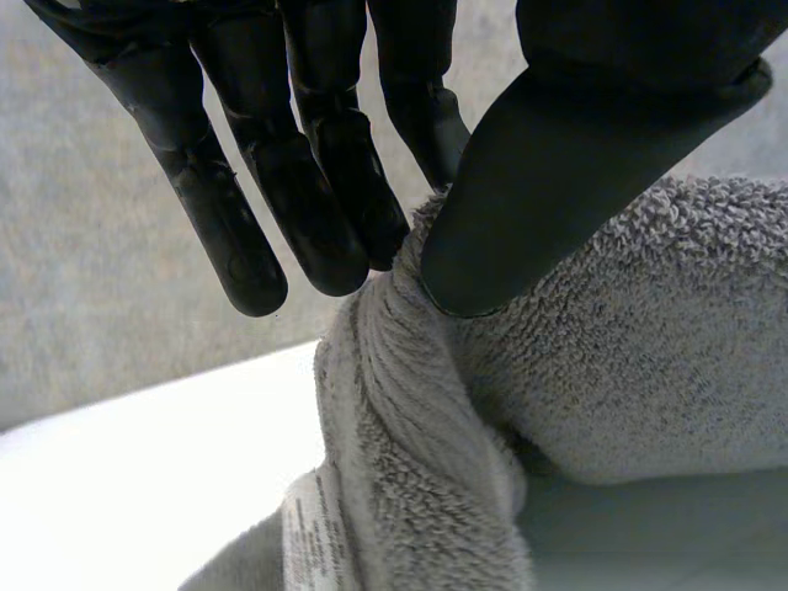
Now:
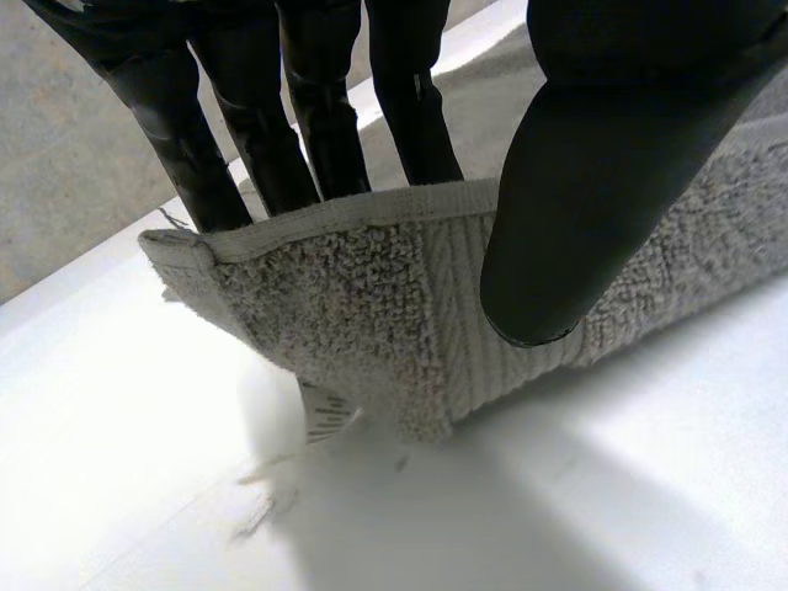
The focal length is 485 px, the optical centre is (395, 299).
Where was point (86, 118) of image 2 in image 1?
[186, 282]
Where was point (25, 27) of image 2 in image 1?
[173, 207]
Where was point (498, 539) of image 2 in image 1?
out of view
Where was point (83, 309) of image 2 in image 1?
[105, 469]
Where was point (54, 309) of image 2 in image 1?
[80, 455]
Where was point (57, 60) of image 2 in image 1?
[184, 234]
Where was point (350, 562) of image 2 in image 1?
out of view
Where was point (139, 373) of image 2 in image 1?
out of view
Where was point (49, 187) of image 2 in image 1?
[129, 329]
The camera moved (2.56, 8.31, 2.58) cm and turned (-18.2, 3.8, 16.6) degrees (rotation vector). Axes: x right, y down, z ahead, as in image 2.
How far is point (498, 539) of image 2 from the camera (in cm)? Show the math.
Match in image 1: out of view, so can't triangulate
Depth by eye ≈ 16.5 cm
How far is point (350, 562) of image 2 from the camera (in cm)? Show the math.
Match in image 1: out of view, so can't triangulate
Depth by eye ≈ 17.7 cm
